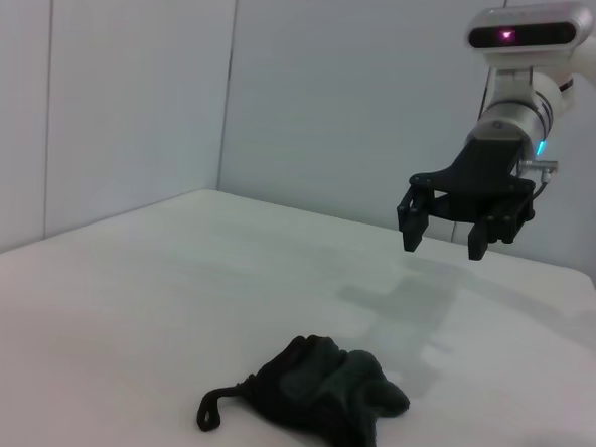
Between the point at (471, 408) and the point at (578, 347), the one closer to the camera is the point at (471, 408).
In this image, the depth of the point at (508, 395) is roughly 49.2cm.
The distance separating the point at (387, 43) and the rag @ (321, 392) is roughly 62.7cm.
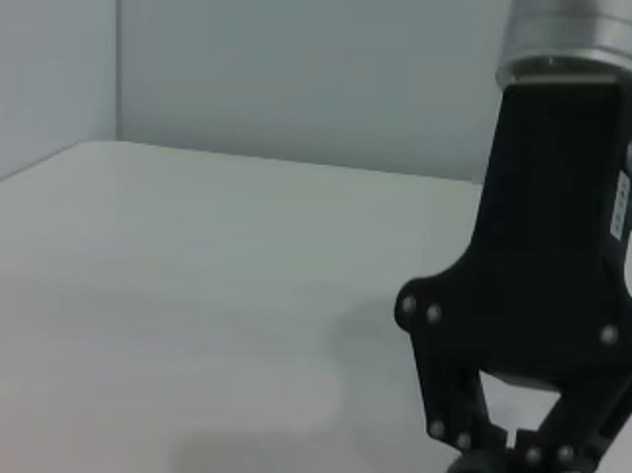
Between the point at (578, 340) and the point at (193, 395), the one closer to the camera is the point at (578, 340).
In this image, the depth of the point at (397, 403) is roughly 53.0cm.
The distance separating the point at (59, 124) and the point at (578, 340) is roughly 59.2cm.
